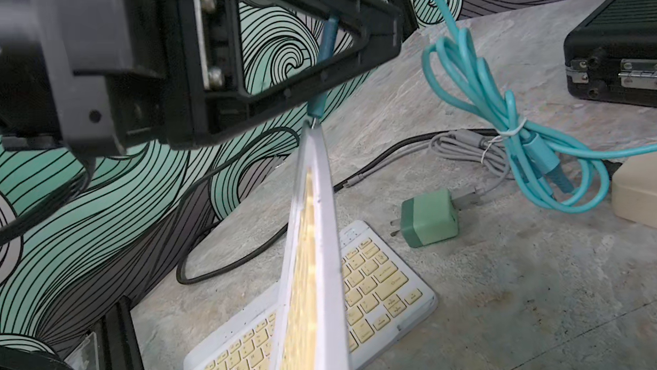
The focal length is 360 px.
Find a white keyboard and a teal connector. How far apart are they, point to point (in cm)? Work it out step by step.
White keyboard: at (389, 300), depth ≈ 31.1 cm
Teal connector: at (428, 224), depth ≈ 31.9 cm
Offset in the image plane ≈ 7.1 cm
Depth offset = 31.9 - 31.1 = 0.8 cm
Distance = √(offset in the image plane² + depth offset²) = √(7.1² + 0.8²) = 7.1 cm
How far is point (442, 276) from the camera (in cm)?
30.4
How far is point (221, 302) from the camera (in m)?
0.44
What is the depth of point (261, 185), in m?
0.60
